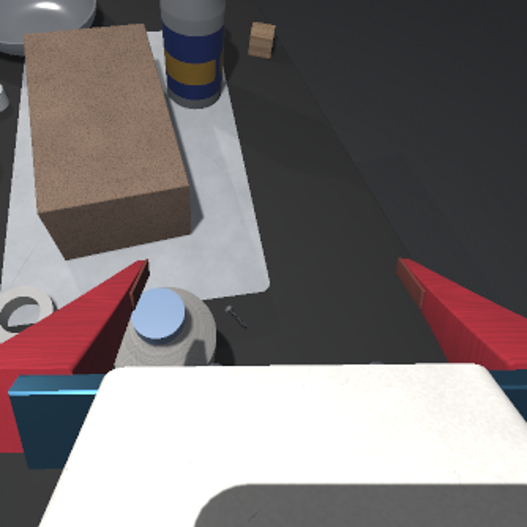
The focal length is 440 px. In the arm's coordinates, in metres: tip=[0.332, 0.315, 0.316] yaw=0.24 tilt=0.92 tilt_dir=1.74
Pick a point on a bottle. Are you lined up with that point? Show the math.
Bottle: pixel (163, 327)
Where the gripper would land if lowered straight down: (233, 385)
Offset right in the picture ≈ -0.049 m
Offset up in the picture ≈ 0.003 m
Picture right, in the arm's axes = (cos(yaw), sin(yaw)) = (cos(0.24), sin(0.24)) = (0.971, 0.238)
Picture up, in the arm's axes = (-sin(yaw), cos(yaw)) = (-0.238, 0.971)
Move = offset right * picture right + offset up * picture up = -0.049 * (0.971, 0.238) + 0.003 * (-0.238, 0.971) = (-0.048, -0.009) m
New position = tip + move = (0.332, 0.315) + (-0.048, -0.009) = (0.284, 0.306) m
Length of the move = sqrt((-0.048)^2 + (-0.009)^2) = 0.049 m
Lined up (within 0.02 m)? 0.049 >= 0.02, so no
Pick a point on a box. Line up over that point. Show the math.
Box: pixel (103, 141)
Where the gripper would land if lowered straight down: (233, 385)
Offset right in the picture ≈ -0.123 m
Offset up in the picture ≈ 0.189 m
Picture right, in the arm's axes = (cos(yaw), sin(yaw)) = (cos(0.24), sin(0.24)) = (0.971, 0.238)
Picture up, in the arm's axes = (-sin(yaw), cos(yaw)) = (-0.238, 0.971)
Move = offset right * picture right + offset up * picture up = -0.123 * (0.971, 0.238) + 0.189 * (-0.238, 0.971) = (-0.164, 0.154) m
New position = tip + move = (0.332, 0.315) + (-0.164, 0.154) = (0.168, 0.469) m
Length of the move = sqrt((-0.164)^2 + 0.154^2) = 0.225 m
Lined up before moving (within 0.02 m)? 0.225 >= 0.02, so no
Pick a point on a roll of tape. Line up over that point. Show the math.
Roll of tape: pixel (10, 305)
Where the gripper would land if lowered straight down: (233, 385)
Offset right in the picture ≈ -0.194 m
Offset up in the picture ≈ 0.063 m
Picture right, in the arm's axes = (cos(yaw), sin(yaw)) = (cos(0.24), sin(0.24)) = (0.971, 0.238)
Picture up, in the arm's axes = (-sin(yaw), cos(yaw)) = (-0.238, 0.971)
Move = offset right * picture right + offset up * picture up = -0.194 * (0.971, 0.238) + 0.063 * (-0.238, 0.971) = (-0.203, 0.015) m
New position = tip + move = (0.332, 0.315) + (-0.203, 0.015) = (0.129, 0.330) m
Length of the move = sqrt((-0.203)^2 + 0.015^2) = 0.204 m
Lined up before moving (within 0.02 m)? 0.204 >= 0.02, so no
